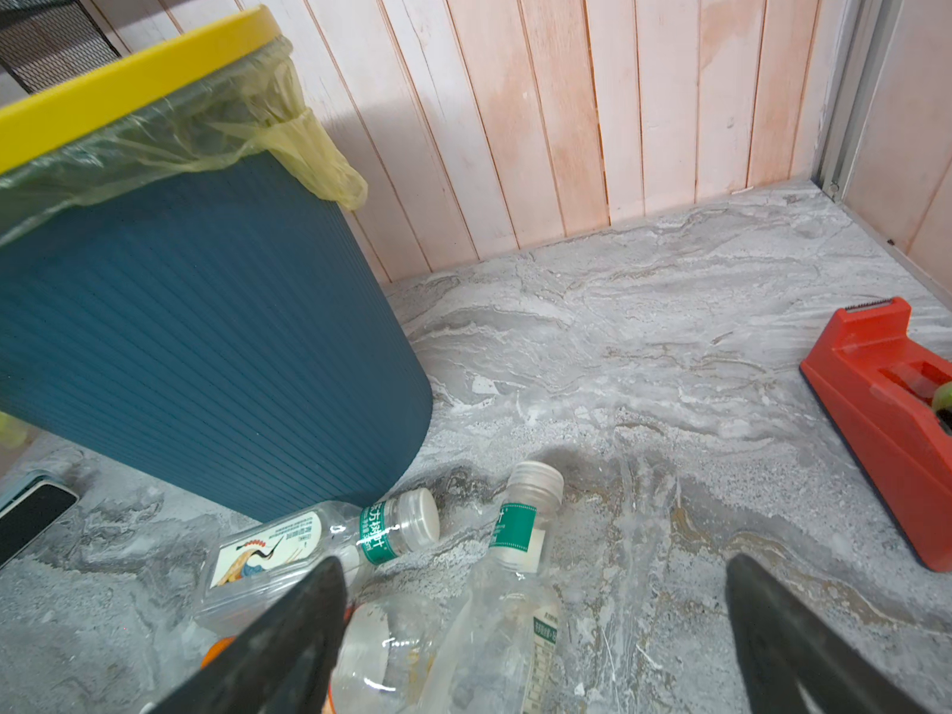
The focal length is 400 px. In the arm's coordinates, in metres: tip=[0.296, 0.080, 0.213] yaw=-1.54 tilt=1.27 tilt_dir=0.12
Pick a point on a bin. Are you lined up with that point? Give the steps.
Bin: pixel (199, 340)
Spot straight below the gripper: (625, 695)
Offset right in the picture ≈ -0.177 m
Offset up in the picture ≈ 0.123 m
Picture right, in the arm's axes = (cos(yaw), sin(yaw)) = (cos(-1.54), sin(-1.54)) = (0.031, -1.000)
Picture up, in the arm's axes = (-sin(yaw), cos(yaw)) = (1.000, 0.031)
Move = offset right · picture right + offset up · picture up = -0.177 · (0.031, -1.000) + 0.123 · (1.000, 0.031) = (0.118, 0.181) m
Goal = tip + move = (0.296, 0.080) + (0.118, 0.181) = (0.414, 0.261) m
Length of the move = √(0.118² + 0.181²) = 0.216 m
Lined up (within 0.02 m)? 0.216 ≥ 0.02, so no
